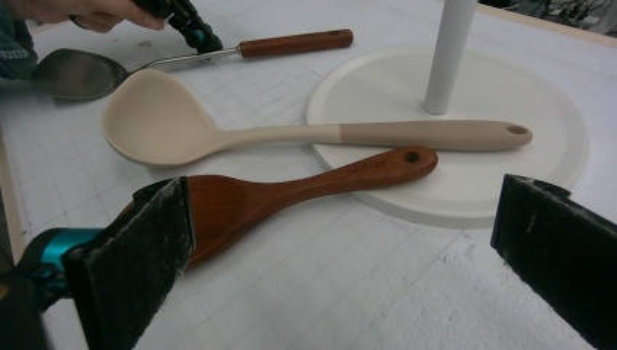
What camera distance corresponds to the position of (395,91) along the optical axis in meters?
0.274

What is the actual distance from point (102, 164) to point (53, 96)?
0.146m

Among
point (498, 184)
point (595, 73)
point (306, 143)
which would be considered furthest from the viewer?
point (595, 73)

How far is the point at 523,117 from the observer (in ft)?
0.786

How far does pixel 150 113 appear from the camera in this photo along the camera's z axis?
0.793ft

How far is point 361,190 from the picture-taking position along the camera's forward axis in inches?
7.86

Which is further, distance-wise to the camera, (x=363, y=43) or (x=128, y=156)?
(x=363, y=43)

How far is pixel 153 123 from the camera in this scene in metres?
0.242

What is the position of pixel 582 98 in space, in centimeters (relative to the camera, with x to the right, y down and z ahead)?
(23.0, -6.4, 26.4)

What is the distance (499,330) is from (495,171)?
9.7 centimetres

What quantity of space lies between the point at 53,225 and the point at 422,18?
430 millimetres

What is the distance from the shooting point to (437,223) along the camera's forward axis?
19.4 cm

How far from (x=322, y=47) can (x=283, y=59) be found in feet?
0.149

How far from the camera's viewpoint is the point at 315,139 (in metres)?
0.233

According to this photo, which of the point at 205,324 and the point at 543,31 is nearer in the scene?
the point at 205,324

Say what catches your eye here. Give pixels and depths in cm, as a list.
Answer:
- wooden spoon [291,194]: 19.6 cm

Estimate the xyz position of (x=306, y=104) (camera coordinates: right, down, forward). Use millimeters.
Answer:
(-2, -64, 290)

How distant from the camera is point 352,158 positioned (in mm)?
225
